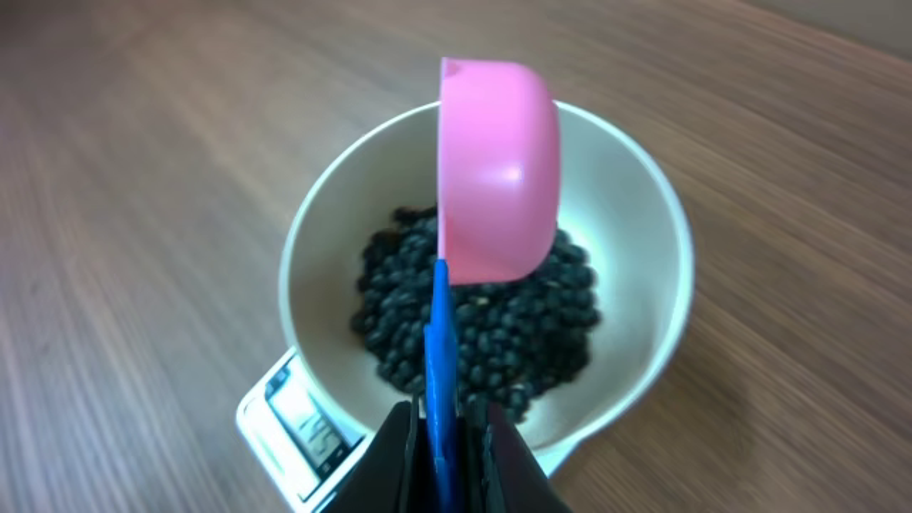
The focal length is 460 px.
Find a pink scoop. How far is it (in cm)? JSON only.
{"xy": [499, 136], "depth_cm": 12.9}
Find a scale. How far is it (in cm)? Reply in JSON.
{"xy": [308, 449], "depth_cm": 25.1}
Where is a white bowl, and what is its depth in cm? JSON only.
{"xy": [622, 220], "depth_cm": 21.8}
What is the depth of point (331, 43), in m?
0.430
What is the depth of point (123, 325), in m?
0.332
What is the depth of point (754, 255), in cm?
27.0
